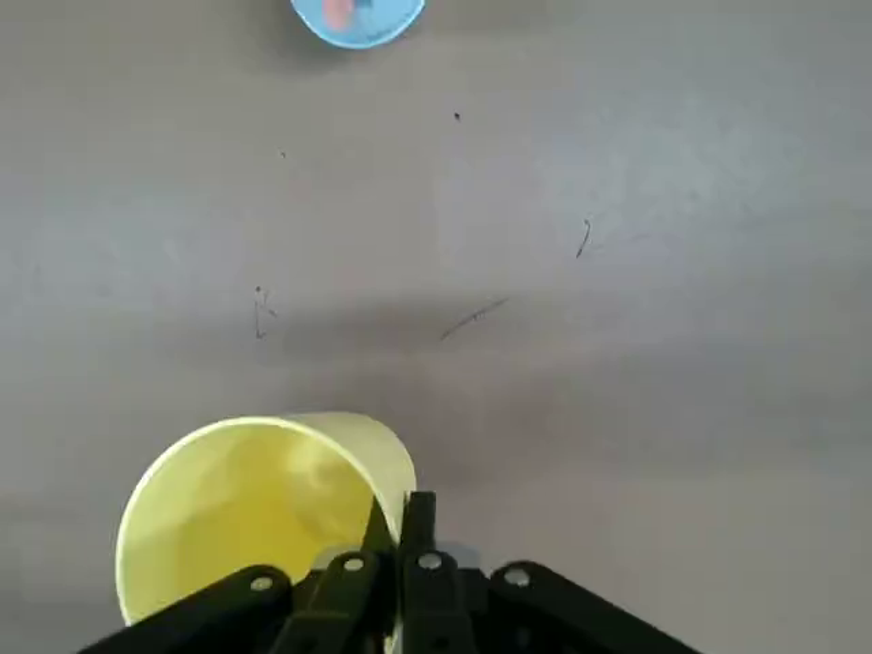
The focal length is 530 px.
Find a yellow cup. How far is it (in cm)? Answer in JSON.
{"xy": [260, 525], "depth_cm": 18.7}
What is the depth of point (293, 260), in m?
0.315
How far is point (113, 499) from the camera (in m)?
0.360
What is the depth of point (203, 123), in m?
0.310
